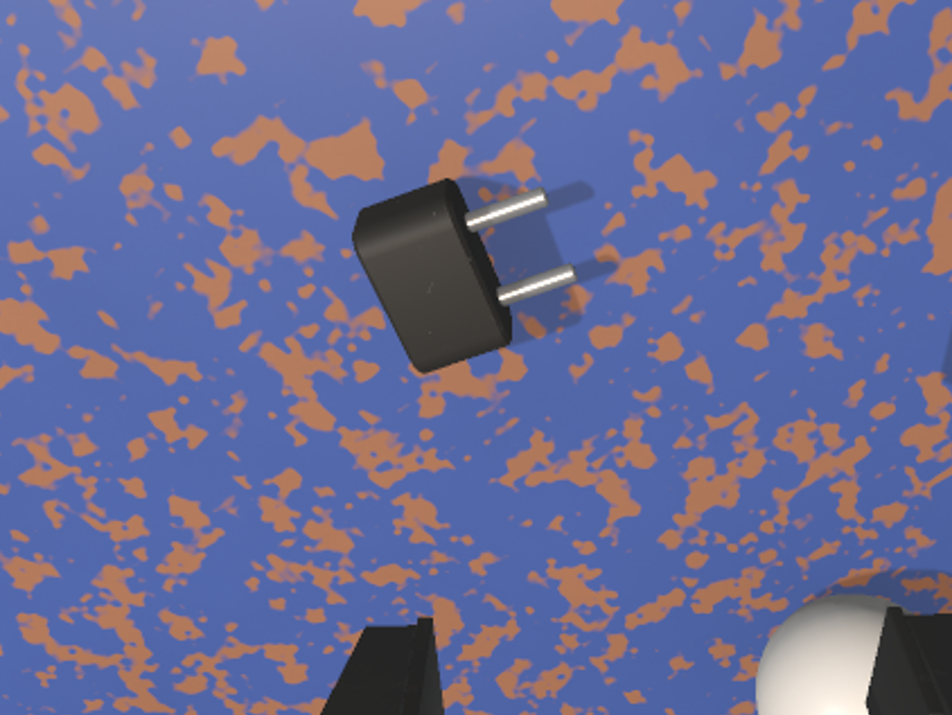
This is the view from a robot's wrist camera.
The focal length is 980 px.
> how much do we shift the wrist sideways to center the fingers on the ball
right by 56 millimetres
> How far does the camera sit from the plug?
roughly 207 millimetres
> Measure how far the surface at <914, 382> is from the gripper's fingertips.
roughly 167 millimetres
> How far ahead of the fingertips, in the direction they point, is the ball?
roughly 91 millimetres
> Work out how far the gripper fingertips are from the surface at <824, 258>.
roughly 147 millimetres
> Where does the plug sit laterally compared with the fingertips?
left by 35 millimetres
